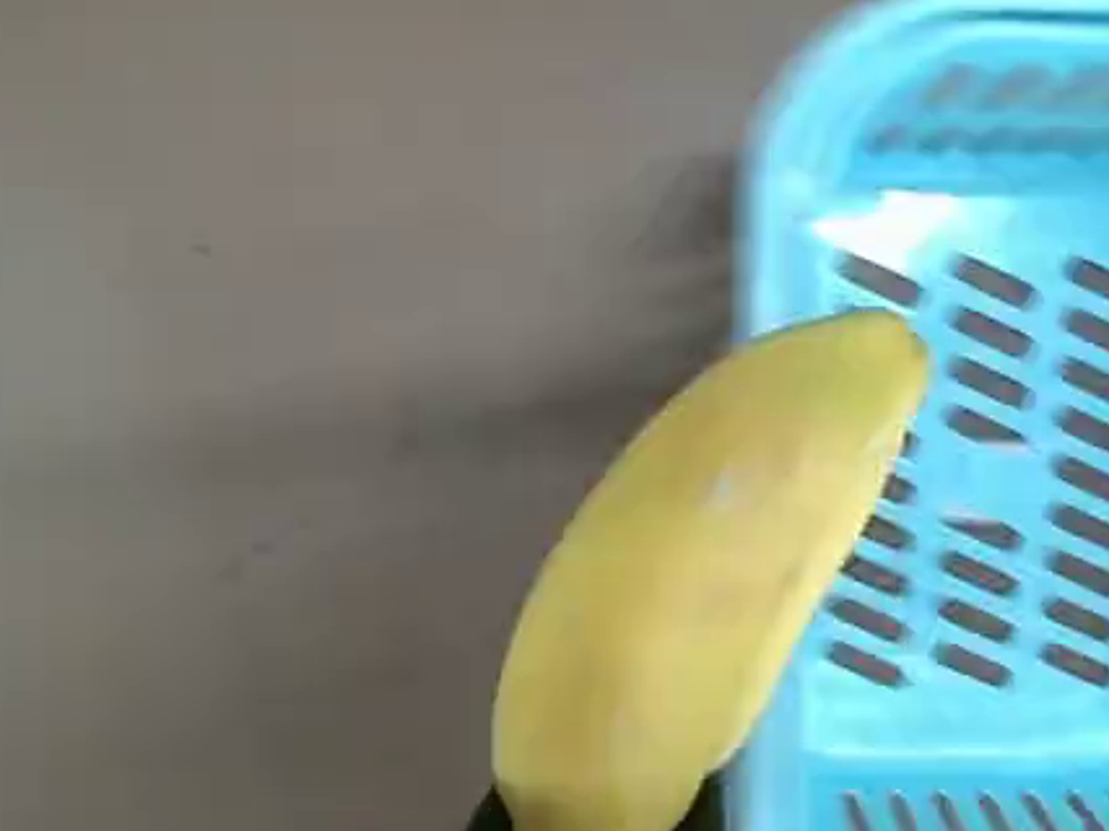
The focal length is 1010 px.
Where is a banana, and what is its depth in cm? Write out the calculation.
Location: (671, 603)
Edge pixels: (520, 614), (757, 713)
Span in the image = √((757 − 520)² + (713 − 614)²) = 257 px
Actual span ≈ 3.4 cm
Distance = focal length × actual span / span in the image = 1010 × 3.4 / 257 = 13.4 cm
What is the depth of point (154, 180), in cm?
35.6
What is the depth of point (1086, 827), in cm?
35.6
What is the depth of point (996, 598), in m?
0.374
